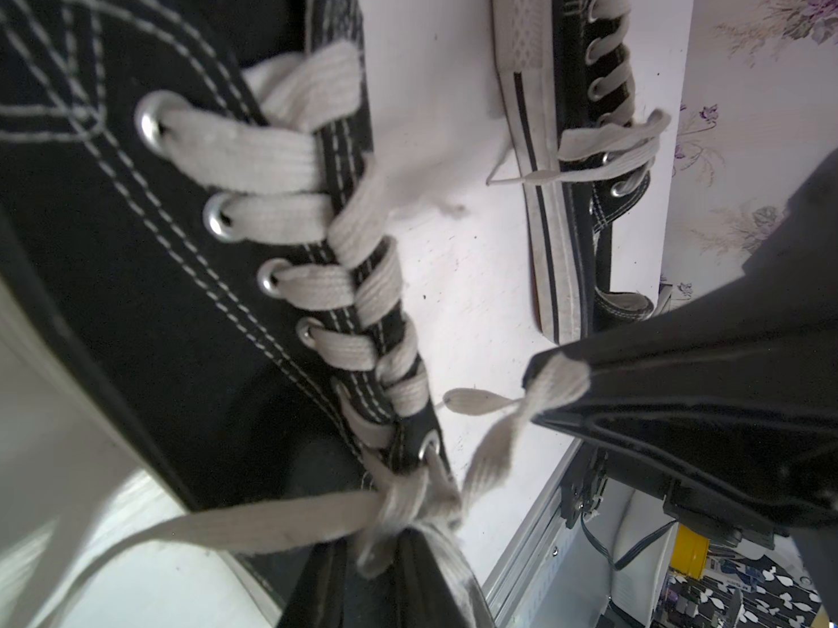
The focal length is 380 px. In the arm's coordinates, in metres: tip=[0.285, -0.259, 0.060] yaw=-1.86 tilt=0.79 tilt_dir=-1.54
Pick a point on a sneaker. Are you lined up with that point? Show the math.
Sneaker: pixel (162, 184)
Where the gripper would land if lowered vertically: (374, 546)
Error right in the image ≈ -0.033 m
Error up in the image ≈ 0.079 m
Image right, in the arm's axes = (cos(yaw), sin(yaw)) = (cos(-1.86), sin(-1.86)) = (-0.285, -0.958)
Image up, in the arm's axes = (-sin(yaw), cos(yaw)) = (0.958, -0.285)
Move = error right * image right + error up * image up = -0.033 * (-0.285, -0.958) + 0.079 * (0.958, -0.285) = (0.085, 0.009) m
Goal = tip + move = (0.285, -0.259) + (0.085, 0.009) = (0.370, -0.250) m
Length of the move = sqrt(0.085^2 + 0.009^2) = 0.085 m
Lined up (within 0.02 m)? 0.085 >= 0.02, so no
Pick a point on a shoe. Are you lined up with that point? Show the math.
Shoe: pixel (583, 149)
Where the gripper would land if lowered vertically: (374, 546)
Error right in the image ≈ 0.147 m
Error up in the image ≈ 0.104 m
Image right, in the arm's axes = (cos(yaw), sin(yaw)) = (cos(-1.86), sin(-1.86)) = (-0.285, -0.958)
Image up, in the arm's axes = (-sin(yaw), cos(yaw)) = (0.958, -0.285)
Move = error right * image right + error up * image up = 0.147 * (-0.285, -0.958) + 0.104 * (0.958, -0.285) = (0.058, -0.170) m
Goal = tip + move = (0.285, -0.259) + (0.058, -0.170) = (0.343, -0.429) m
Length of the move = sqrt(0.058^2 + (-0.170)^2) = 0.180 m
Lined up (within 0.02 m)? 0.180 >= 0.02, so no
